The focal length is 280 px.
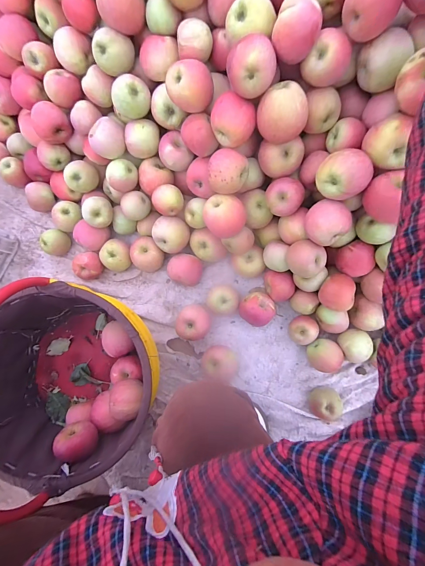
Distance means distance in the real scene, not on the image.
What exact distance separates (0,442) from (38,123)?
0.67 m

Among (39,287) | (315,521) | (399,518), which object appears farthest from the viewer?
(39,287)

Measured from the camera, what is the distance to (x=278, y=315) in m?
0.69

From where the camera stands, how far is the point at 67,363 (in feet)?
2.34

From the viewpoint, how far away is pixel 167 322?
2.322 feet

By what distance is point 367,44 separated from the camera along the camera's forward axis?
423mm

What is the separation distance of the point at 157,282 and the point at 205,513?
0.55 m

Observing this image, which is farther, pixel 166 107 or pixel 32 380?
pixel 32 380

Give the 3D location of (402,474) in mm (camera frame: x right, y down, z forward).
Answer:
(104, 105, 152)

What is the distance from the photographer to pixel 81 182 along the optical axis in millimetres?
656

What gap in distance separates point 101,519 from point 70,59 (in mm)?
751

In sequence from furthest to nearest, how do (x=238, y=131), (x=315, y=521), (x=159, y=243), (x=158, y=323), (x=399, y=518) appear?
(x=158, y=323) > (x=159, y=243) > (x=238, y=131) > (x=315, y=521) > (x=399, y=518)

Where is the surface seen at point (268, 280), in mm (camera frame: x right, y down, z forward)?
(132, -7, 652)

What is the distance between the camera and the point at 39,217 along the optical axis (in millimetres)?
759

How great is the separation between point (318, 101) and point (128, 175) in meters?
0.39

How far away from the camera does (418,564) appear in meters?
0.13

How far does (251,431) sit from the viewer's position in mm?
366

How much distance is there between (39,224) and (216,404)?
70.0 cm

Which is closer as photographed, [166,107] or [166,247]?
[166,107]

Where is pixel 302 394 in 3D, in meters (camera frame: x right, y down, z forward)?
(0.217, 0.270, 0.671)

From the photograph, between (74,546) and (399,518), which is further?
(74,546)

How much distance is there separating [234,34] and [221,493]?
60.3 cm

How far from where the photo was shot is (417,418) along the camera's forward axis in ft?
0.58
